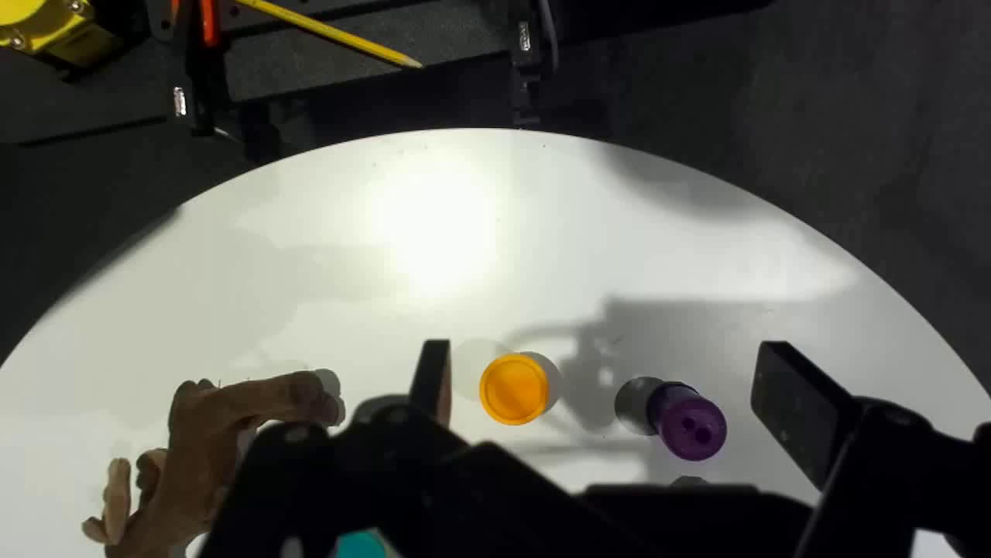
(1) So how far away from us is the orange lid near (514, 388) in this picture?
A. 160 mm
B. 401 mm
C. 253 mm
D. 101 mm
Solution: B
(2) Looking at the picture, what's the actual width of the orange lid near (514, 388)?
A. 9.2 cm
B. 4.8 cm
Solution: B
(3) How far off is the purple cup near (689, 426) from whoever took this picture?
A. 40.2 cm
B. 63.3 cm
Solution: A
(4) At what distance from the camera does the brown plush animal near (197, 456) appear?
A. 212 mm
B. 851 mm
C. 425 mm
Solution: C
